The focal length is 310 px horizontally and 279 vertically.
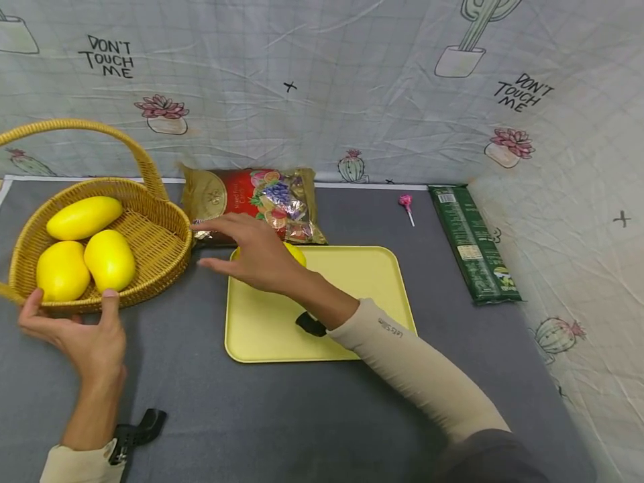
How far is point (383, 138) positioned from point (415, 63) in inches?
6.06

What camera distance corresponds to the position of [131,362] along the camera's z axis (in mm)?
433

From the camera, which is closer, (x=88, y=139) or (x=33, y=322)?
(x=33, y=322)

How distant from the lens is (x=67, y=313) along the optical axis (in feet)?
1.424

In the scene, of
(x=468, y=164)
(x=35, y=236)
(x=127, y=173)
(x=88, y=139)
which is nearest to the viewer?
(x=35, y=236)

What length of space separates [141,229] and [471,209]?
0.665m

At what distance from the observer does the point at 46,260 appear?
43.6 centimetres

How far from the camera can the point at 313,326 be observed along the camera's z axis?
0.437 metres

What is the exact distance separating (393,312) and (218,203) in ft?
1.222

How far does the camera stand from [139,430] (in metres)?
0.361

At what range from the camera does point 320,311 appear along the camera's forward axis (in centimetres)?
38.3

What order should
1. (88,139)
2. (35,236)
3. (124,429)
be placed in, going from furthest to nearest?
(88,139) > (35,236) > (124,429)

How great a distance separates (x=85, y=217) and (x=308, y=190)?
39.6 centimetres

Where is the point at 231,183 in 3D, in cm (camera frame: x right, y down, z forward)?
(-17.6, -12.4, 59.4)

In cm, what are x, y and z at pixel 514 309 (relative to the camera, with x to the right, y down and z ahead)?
(34.0, 13.5, 59.8)

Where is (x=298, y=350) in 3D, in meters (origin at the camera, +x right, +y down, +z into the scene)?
(-0.038, 0.187, 0.487)

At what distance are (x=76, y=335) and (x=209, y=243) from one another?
25.0 cm

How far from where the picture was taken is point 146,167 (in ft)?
1.453

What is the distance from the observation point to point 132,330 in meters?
0.459

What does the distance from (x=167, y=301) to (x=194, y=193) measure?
22.9cm

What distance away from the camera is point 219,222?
1.307ft

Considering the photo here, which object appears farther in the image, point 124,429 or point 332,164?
point 332,164

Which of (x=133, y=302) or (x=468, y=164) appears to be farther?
(x=468, y=164)
